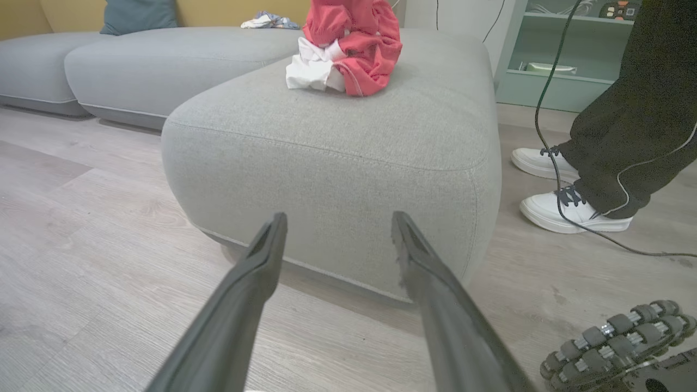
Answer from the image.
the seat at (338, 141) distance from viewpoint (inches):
13
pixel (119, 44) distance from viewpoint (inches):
41
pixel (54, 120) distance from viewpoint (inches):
53
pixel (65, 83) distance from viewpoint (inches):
48
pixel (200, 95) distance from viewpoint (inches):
19
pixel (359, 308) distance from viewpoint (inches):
20
